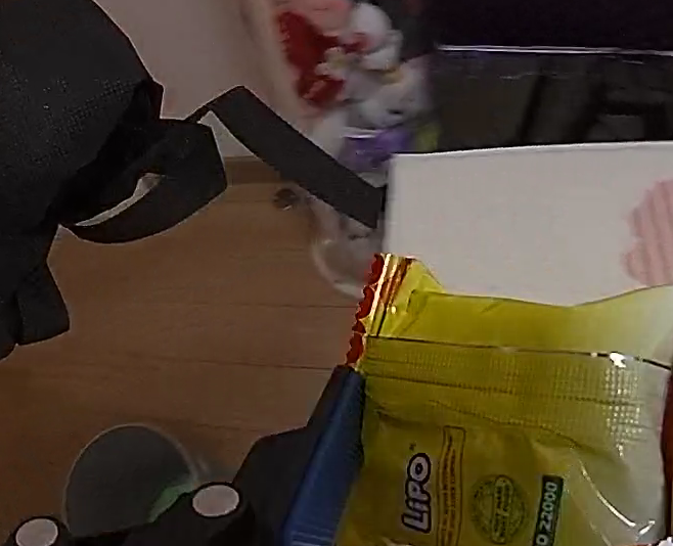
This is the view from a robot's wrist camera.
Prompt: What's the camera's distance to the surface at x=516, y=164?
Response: Somewhere near 59.3 cm.

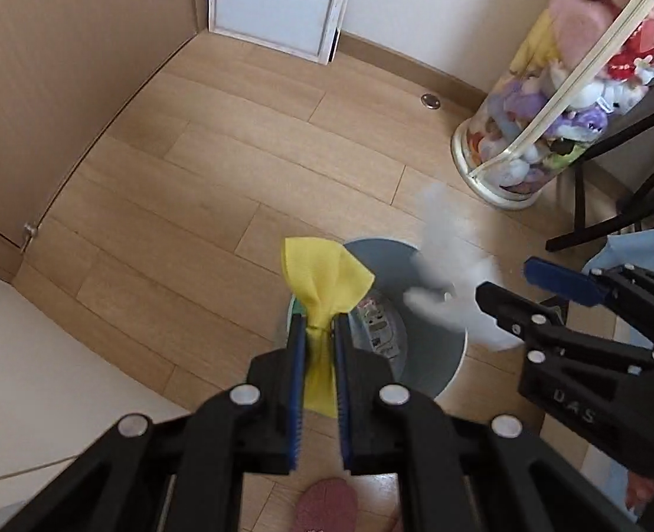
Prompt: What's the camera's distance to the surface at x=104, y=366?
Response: Somewhere near 53.5 cm.

